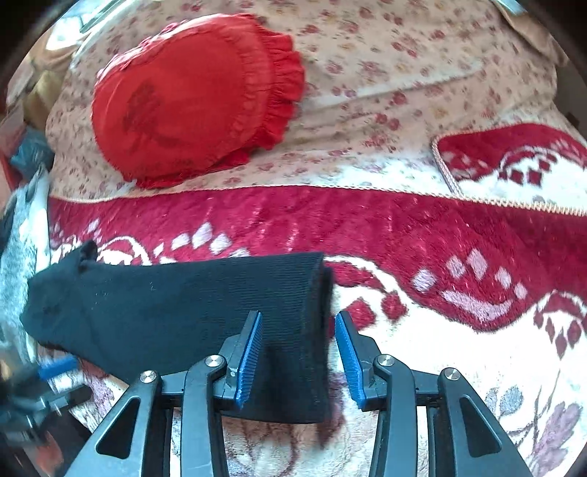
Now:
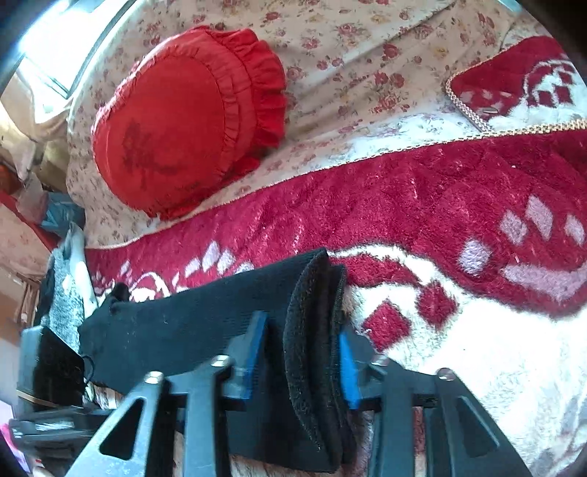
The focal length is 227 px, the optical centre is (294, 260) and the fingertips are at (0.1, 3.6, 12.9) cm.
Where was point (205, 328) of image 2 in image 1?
[196, 306]
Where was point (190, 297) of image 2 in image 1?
[180, 272]
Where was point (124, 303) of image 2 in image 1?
[94, 263]
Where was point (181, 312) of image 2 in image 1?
[168, 285]
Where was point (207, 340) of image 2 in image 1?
[198, 318]
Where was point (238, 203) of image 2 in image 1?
[234, 193]
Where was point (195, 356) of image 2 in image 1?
[182, 331]
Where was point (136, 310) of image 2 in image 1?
[111, 273]
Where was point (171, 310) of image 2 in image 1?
[156, 282]
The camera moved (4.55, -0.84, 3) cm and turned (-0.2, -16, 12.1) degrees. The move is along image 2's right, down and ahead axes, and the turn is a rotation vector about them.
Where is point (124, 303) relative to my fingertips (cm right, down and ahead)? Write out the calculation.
Match in image 1: (94, 263)
Lens distortion: too large to triangulate
Estimated depth ≈ 22.9 cm
Right of the camera ≈ -22.2 cm
Down from the camera ≈ 5.6 cm
From the fingertips = (right, down, depth) − fingertips = (-22.2, 5.6, 22.9) − (0.1, 3.6, 12.9) = (-22.3, 2.0, 10.0) cm
If I closed now, would that point be between the fingertips? no
